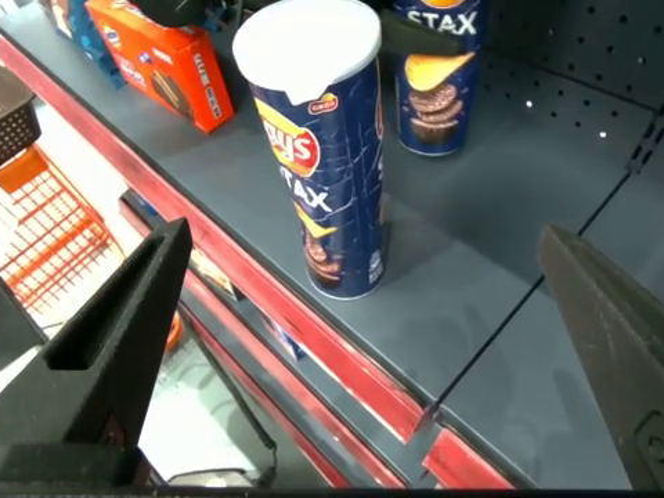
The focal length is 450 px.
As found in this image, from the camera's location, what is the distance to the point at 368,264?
0.335m

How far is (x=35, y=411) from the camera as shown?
70 mm

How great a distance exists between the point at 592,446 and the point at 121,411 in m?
0.308

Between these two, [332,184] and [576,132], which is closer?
[332,184]

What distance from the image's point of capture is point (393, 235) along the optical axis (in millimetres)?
396

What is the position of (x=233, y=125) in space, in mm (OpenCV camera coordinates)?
(-108, -135, 499)

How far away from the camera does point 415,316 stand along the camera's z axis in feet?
1.157

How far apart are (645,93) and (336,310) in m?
0.310

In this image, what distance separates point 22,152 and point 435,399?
725 millimetres

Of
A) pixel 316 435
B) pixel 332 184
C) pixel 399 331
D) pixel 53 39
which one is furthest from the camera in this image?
pixel 316 435

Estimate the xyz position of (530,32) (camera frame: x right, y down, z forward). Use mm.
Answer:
(177, -193, 405)

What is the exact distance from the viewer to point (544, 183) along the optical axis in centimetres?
41.2

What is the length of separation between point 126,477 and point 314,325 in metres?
0.302

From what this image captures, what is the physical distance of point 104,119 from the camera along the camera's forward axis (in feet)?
1.769

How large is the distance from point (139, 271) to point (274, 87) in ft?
0.423

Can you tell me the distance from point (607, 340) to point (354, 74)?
15.4 cm

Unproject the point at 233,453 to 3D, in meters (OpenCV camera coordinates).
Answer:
(-0.261, 0.537, 1.214)

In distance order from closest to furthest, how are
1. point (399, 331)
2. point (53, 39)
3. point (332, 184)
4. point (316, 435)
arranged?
1. point (332, 184)
2. point (399, 331)
3. point (53, 39)
4. point (316, 435)

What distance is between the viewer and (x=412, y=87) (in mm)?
375

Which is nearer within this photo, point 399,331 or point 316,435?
point 399,331

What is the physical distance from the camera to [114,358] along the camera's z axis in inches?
3.23

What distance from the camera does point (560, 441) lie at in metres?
0.295
